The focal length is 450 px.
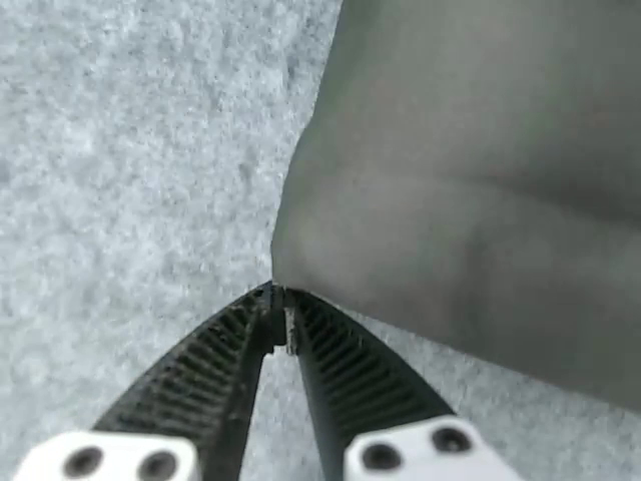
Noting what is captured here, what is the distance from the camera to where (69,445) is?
7.3 cm

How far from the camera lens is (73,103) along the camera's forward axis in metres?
0.14

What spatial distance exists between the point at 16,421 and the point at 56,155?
0.09 m

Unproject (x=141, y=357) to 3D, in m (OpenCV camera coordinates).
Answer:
(-0.058, 0.041, 0.154)

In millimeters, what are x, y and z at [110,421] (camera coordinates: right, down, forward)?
(-37, 34, 82)

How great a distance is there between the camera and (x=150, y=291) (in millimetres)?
149

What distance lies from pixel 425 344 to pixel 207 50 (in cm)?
11.9

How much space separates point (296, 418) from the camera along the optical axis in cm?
16.1

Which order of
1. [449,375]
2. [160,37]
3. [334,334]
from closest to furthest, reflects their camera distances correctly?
[334,334]
[160,37]
[449,375]

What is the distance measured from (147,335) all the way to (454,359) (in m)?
0.11

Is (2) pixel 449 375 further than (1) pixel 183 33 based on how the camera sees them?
Yes

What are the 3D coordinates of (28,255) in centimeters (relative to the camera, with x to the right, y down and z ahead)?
(-9.1, 0.6, 14.5)

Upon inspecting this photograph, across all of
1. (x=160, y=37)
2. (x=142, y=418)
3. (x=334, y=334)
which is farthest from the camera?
(x=160, y=37)

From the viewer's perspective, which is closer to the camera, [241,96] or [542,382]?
[241,96]

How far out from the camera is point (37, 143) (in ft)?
0.45

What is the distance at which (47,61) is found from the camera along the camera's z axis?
0.437 ft

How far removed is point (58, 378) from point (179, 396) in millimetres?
90

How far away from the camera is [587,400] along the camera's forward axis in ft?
0.55

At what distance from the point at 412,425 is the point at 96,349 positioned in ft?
0.38

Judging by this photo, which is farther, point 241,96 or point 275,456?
point 275,456

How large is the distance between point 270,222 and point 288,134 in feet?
0.09

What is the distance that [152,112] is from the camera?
0.14 metres

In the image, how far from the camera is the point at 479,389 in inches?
6.44
